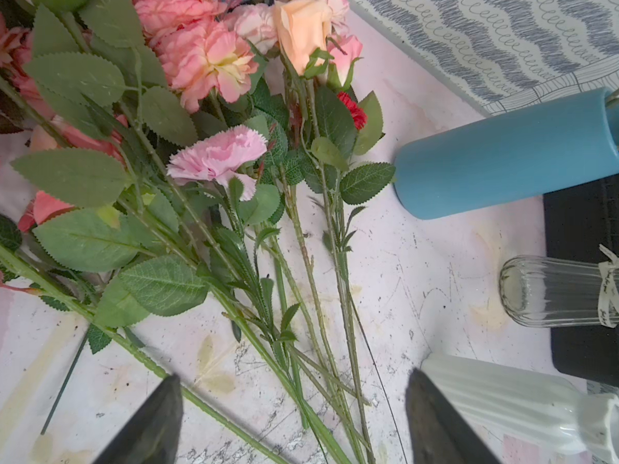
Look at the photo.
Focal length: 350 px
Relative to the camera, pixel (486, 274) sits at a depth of 22 in.
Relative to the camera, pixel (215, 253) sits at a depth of 10 in.
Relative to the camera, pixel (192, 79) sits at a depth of 9 in.
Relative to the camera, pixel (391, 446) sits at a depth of 16 in.
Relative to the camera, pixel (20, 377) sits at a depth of 9 in.
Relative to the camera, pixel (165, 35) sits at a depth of 9 in.
